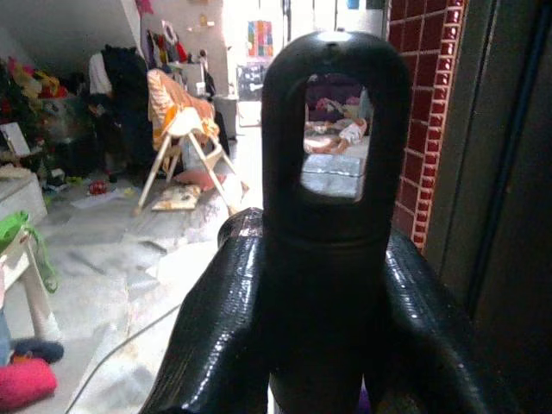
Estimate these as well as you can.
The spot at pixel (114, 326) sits 1291 millimetres from the camera.
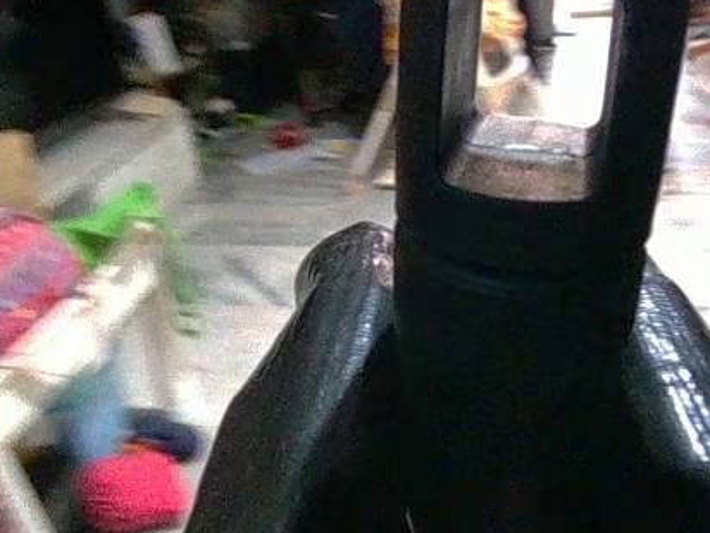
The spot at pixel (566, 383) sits 62 millimetres from the camera.
